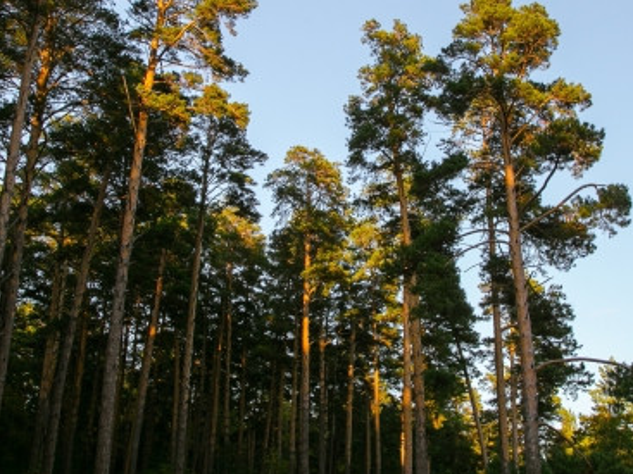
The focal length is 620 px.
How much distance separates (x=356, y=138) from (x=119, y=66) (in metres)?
8.00

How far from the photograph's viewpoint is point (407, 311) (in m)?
21.8

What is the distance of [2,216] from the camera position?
50.1ft

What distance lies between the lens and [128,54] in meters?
18.2

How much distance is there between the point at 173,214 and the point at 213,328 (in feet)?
45.2

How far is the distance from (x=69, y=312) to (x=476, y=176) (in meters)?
14.1

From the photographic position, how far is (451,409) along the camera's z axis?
44683 mm

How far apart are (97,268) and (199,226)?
7.75m

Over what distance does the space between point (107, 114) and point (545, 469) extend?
2001cm

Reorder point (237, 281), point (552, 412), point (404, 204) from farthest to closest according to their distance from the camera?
point (237, 281) → point (552, 412) → point (404, 204)

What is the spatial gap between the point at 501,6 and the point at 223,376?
31.3 metres

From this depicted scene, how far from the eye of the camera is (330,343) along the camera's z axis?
32482 mm

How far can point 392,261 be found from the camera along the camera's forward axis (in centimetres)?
1768

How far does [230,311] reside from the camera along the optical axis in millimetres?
34311

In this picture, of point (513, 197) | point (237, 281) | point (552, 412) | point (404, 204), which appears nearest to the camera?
point (513, 197)

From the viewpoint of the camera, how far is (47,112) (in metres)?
17.5

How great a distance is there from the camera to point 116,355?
17464 mm

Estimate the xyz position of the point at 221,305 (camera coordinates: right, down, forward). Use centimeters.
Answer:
(-520, 373, 3460)

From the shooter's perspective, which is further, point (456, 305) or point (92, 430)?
point (92, 430)

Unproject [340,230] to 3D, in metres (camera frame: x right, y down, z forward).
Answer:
(1.11, -0.36, 27.57)

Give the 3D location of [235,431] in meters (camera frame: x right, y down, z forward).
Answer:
(-6.00, 14.46, 47.42)

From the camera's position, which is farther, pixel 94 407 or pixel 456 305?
pixel 94 407

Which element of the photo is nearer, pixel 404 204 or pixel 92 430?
pixel 404 204
